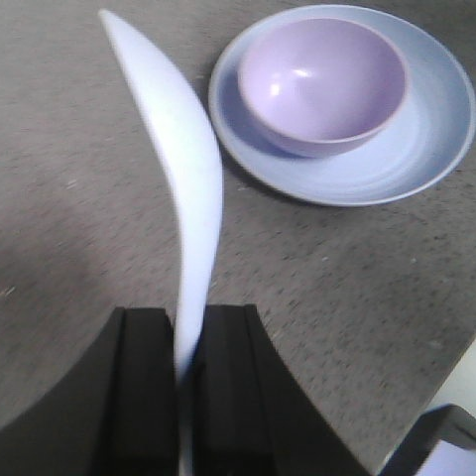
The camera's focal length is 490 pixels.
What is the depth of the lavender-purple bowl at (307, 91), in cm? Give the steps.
Real span: about 13.5 cm
Edge pixels: (254, 118), (396, 47)
Span in pixels = sqrt((396 - 254)^2 + (118 - 47)^2) = 159 px
Distance from the camera = focal length * real span / span in pixels = 490 * 13.5 / 159 = 41.6 cm
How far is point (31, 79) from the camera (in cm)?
49.7
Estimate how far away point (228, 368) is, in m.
0.09
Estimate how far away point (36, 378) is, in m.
0.36
